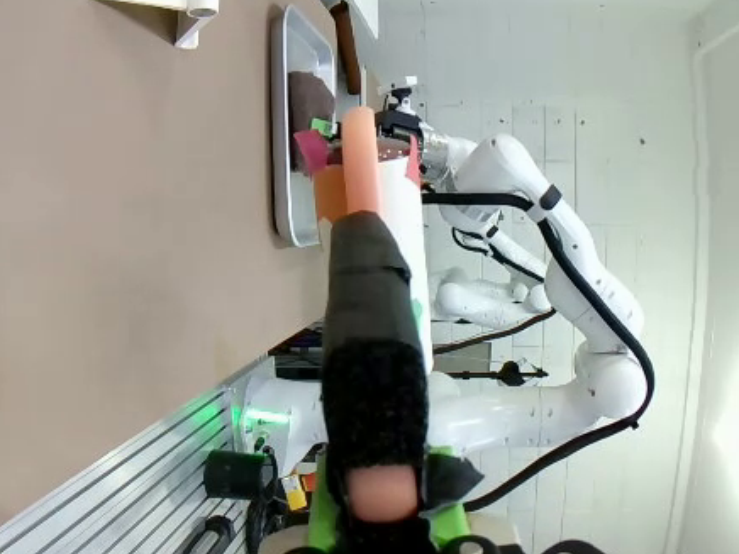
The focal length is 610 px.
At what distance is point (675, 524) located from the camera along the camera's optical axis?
375.5cm

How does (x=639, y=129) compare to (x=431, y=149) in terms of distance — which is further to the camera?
(x=639, y=129)

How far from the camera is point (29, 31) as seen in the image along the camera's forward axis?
341mm

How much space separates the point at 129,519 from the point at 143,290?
360 mm

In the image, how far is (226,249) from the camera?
2.269 feet

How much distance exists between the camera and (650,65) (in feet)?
11.63

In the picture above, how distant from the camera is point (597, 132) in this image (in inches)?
145.99

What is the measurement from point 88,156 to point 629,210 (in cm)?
380.3

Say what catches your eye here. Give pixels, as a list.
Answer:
- black-wrapped pink stick (360, 170)

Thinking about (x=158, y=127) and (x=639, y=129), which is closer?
(x=158, y=127)

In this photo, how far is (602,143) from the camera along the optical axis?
371.1cm

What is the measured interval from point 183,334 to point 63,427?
203mm

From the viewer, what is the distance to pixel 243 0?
2.331 feet

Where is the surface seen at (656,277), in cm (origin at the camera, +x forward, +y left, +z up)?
(368.9, -186.6, 2.7)

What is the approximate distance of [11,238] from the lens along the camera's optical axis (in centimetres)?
34.0

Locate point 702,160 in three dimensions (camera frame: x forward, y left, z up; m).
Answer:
(3.488, -2.116, 0.792)

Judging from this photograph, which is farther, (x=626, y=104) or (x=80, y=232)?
(x=626, y=104)

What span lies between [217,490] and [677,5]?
374.1 cm
